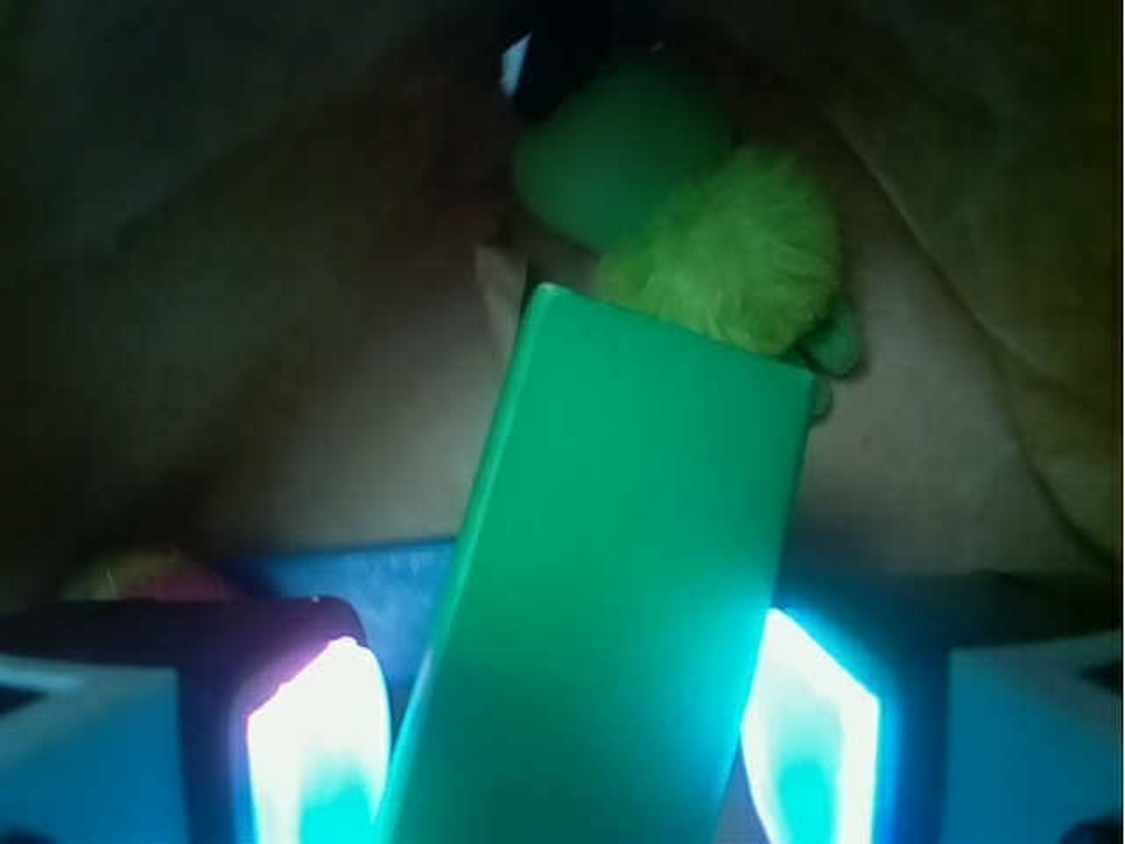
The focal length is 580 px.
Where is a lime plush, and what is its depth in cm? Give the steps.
Pixel: (730, 245)
Edges: (669, 195), (799, 340)
Apparent span = √((799 - 669)² + (340 - 195)²) = 195 px
Real span ≈ 3.6 cm
Depth = focal length · real span / apparent span = 580 · 3.6 / 195 = 10.7 cm
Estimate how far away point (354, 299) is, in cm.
14.4
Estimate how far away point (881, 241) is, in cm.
11.5
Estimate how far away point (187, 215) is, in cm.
10.6
